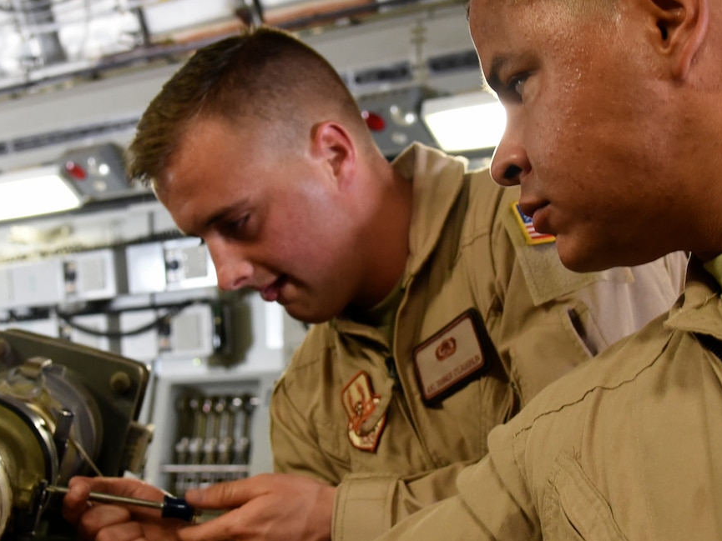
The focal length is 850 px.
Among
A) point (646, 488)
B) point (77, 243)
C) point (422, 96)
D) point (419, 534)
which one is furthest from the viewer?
point (77, 243)

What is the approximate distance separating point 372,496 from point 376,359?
0.36 m

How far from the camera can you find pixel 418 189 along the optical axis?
68.2 inches

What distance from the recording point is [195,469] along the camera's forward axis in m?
3.45

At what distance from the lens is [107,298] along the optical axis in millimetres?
3921

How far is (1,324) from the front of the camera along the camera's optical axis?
4.29 metres

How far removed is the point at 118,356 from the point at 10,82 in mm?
3069

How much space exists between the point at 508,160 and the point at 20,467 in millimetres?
767

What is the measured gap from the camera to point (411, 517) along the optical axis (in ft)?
3.55

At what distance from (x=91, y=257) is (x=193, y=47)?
3.55 feet

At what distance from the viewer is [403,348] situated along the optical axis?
159 cm

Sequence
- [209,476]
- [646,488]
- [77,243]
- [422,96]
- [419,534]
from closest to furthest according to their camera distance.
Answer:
[646,488]
[419,534]
[422,96]
[209,476]
[77,243]

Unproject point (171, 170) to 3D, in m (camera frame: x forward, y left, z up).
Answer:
(1.70, 0.37, 0.20)

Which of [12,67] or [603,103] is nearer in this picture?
[603,103]

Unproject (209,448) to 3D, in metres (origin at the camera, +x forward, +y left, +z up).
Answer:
(3.56, 0.63, -0.75)

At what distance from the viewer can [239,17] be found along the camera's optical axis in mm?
3696

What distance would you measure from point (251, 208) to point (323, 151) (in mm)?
200

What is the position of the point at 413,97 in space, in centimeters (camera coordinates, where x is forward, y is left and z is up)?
(295, -18, 59)

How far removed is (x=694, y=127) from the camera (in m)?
0.84

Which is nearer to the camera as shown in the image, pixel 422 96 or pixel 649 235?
pixel 649 235

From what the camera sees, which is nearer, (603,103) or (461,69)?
(603,103)

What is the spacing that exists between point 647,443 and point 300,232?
98 cm

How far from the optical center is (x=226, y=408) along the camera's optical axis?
3.69 m
